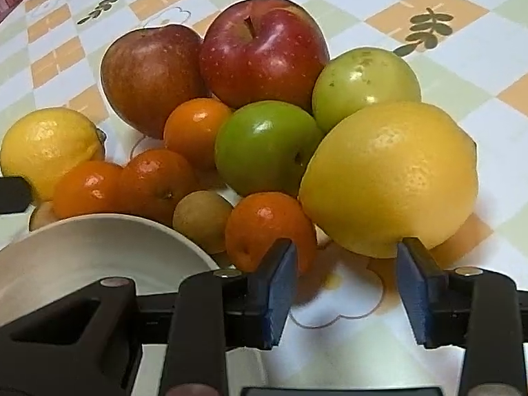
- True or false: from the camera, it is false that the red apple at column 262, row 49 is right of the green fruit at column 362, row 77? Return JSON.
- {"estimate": "true"}
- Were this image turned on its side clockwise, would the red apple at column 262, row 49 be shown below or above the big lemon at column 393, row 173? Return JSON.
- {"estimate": "above"}
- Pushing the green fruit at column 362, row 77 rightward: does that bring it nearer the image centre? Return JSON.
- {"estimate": "no"}
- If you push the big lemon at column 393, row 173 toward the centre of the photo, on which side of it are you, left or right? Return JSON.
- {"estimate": "right"}
